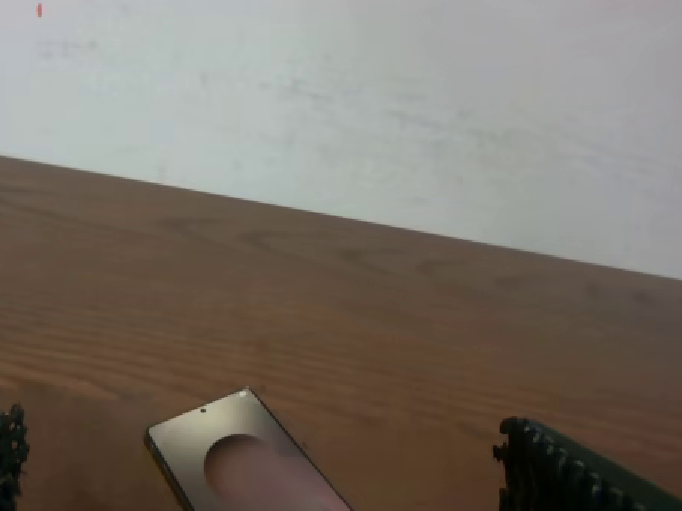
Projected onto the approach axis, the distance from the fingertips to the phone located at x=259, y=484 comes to 118 mm.
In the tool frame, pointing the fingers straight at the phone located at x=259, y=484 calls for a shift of 8 mm left and 151 mm down.
